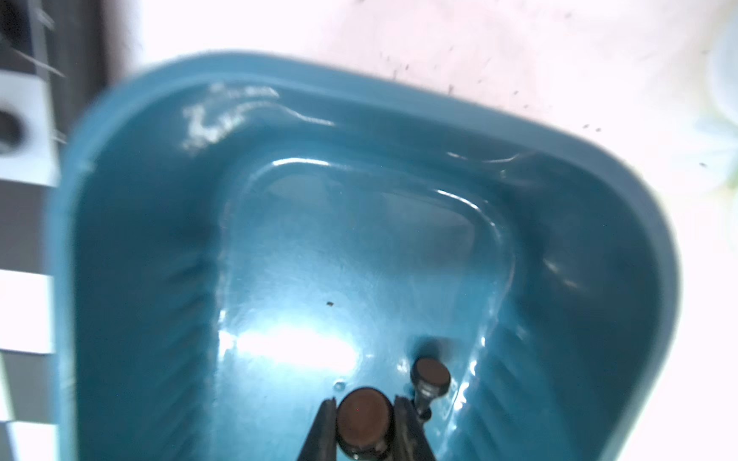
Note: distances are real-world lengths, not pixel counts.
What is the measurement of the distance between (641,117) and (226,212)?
18.6 cm

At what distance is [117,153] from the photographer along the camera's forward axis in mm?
68

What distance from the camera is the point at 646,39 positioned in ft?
0.41

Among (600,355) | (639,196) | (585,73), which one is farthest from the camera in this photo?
(585,73)

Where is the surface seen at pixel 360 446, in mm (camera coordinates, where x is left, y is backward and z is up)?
(2, -67, -50)

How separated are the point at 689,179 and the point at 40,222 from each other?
28.2 cm

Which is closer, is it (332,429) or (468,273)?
(332,429)

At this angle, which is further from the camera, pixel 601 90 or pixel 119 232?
pixel 601 90

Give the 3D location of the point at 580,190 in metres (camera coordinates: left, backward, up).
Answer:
(-0.057, -0.078, 0.010)

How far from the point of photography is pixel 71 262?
0.07 m

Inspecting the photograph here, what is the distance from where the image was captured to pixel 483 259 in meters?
0.14

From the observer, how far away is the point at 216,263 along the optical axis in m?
0.13

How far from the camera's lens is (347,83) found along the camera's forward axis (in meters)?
0.06

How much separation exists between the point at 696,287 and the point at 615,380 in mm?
113

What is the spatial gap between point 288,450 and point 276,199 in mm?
133

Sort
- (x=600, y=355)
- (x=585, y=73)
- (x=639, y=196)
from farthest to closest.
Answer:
(x=585, y=73)
(x=600, y=355)
(x=639, y=196)

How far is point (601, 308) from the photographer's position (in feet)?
0.30

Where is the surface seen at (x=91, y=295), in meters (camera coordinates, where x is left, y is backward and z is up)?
(0.076, -0.075, -0.017)

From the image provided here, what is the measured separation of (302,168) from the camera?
125 millimetres

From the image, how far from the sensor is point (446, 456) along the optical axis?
0.496 feet

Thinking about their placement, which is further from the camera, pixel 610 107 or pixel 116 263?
pixel 610 107

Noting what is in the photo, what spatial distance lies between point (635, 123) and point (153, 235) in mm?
197
